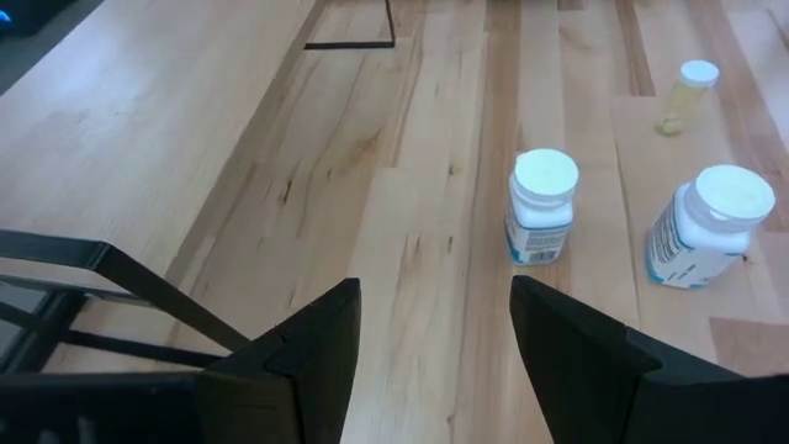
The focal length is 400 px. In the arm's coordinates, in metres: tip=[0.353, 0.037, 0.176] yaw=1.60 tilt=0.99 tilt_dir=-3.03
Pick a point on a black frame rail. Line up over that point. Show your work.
Black frame rail: pixel (94, 257)
Spot straight below the gripper: (450, 422)
Error right in the picture: about -0.120 m
Error up in the picture: about 0.026 m
Picture right, in the arm's axes = (cos(yaw), sin(yaw)) = (cos(1.60), sin(1.60)) = (-0.029, 1.000)
Picture up, in the arm's axes = (-sin(yaw), cos(yaw)) = (-1.000, -0.029)
Move = error right * picture right + error up * picture up = -0.120 * (-0.029, 1.000) + 0.026 * (-1.000, -0.029) = (-0.023, -0.121) m
New position = tip + move = (0.353, 0.037) + (-0.023, -0.121) = (0.330, -0.084) m
Distance to move = sqrt((-0.023)^2 + (-0.121)^2) = 0.123 m
Lined up before the move (within 0.02 m)? 0.123 >= 0.02, so no
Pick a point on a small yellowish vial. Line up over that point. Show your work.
Small yellowish vial: pixel (699, 73)
Spot straight below the gripper: (450, 422)
Error right in the picture: about 0.215 m
Error up in the picture: about 0.230 m
Picture right, in the arm's axes = (cos(yaw), sin(yaw)) = (cos(1.60), sin(1.60)) = (-0.029, 1.000)
Picture up, in the arm's axes = (-sin(yaw), cos(yaw)) = (-1.000, -0.029)
Move = error right * picture right + error up * picture up = 0.215 * (-0.029, 1.000) + 0.230 * (-1.000, -0.029) = (-0.236, 0.208) m
New position = tip + move = (0.353, 0.037) + (-0.236, 0.208) = (0.117, 0.245) m
Distance to move = sqrt((-0.236)^2 + 0.208^2) = 0.315 m
Lined up before the move (within 0.02 m)? 0.315 >= 0.02, so no
